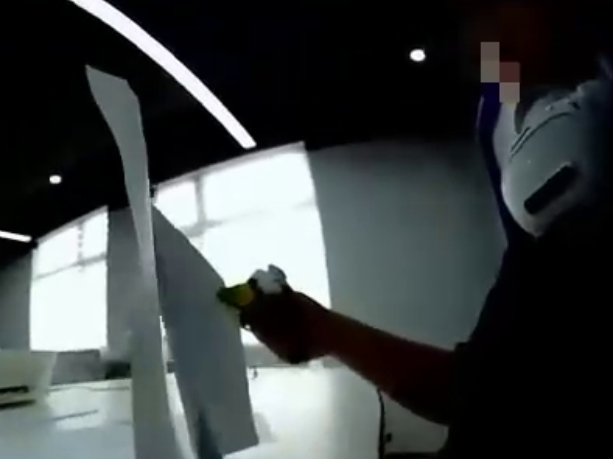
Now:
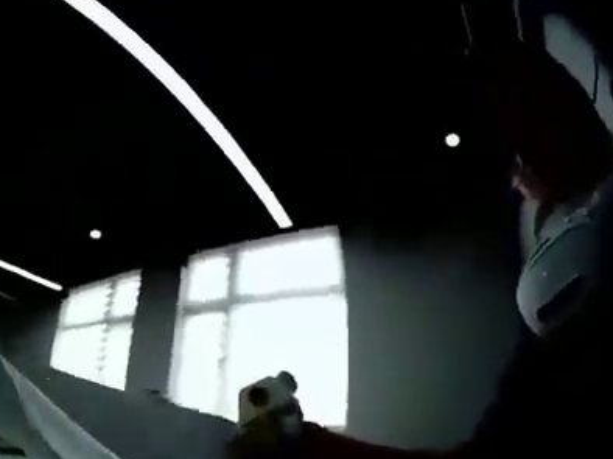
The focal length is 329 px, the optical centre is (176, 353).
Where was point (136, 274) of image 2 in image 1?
[102, 212]
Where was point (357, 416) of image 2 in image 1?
hidden
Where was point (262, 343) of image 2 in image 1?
[238, 262]
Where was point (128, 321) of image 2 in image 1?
[101, 259]
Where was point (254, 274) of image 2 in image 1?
[223, 196]
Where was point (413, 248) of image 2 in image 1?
[383, 158]
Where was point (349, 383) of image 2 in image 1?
[331, 294]
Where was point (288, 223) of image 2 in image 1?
[252, 143]
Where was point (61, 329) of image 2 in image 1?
[35, 278]
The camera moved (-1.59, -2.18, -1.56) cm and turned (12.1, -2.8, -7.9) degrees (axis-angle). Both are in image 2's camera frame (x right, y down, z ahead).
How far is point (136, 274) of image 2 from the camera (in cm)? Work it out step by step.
Match in image 1: (102, 212)
Lens distortion: too large to triangulate
Depth by eye ≈ 403.9 cm
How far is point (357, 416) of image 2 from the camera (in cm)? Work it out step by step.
Match in image 1: hidden, so can't triangulate
Depth by eye ≈ 212.3 cm
